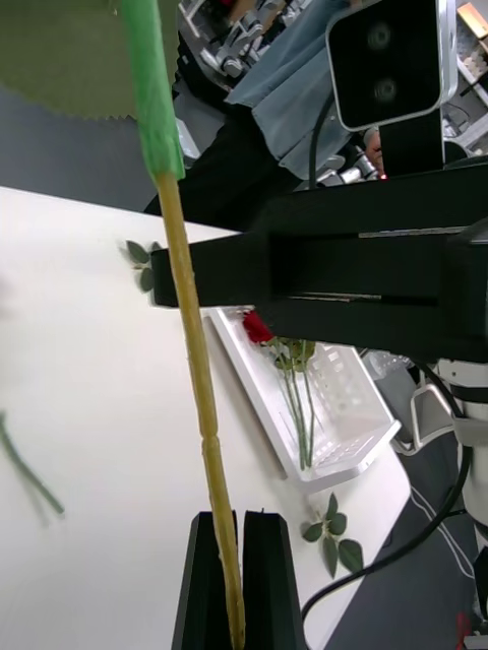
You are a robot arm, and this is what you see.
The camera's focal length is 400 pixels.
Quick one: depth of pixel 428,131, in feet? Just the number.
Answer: 0.6
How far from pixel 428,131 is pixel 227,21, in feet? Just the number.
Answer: 19.8
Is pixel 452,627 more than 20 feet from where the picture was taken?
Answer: No.
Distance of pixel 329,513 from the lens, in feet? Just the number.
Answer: 2.1
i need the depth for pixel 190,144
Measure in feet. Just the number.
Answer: 8.7
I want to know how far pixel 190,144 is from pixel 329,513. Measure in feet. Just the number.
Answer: 8.4
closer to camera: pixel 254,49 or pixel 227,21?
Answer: pixel 254,49
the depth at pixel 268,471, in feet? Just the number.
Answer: 2.0
